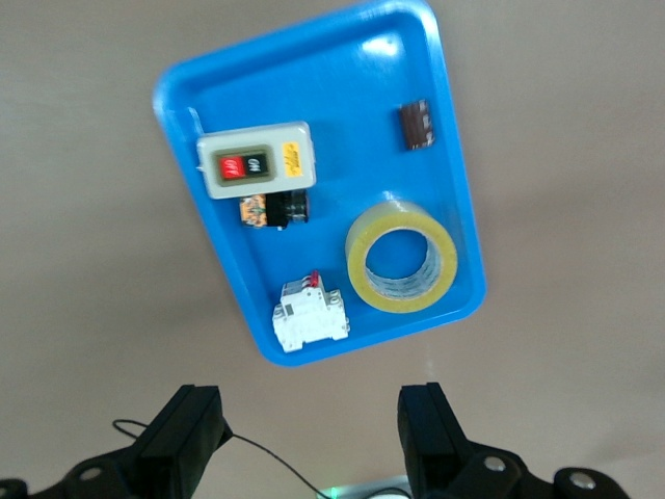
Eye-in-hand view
is point (626, 165) closer than 200 mm to the camera No.
Next: point (521, 403) or point (72, 297), which is closer to the camera? Point (72, 297).
what is distance between point (324, 84) and point (72, 297)
(in millimetres) No need to be exact. Roughly 365 mm.
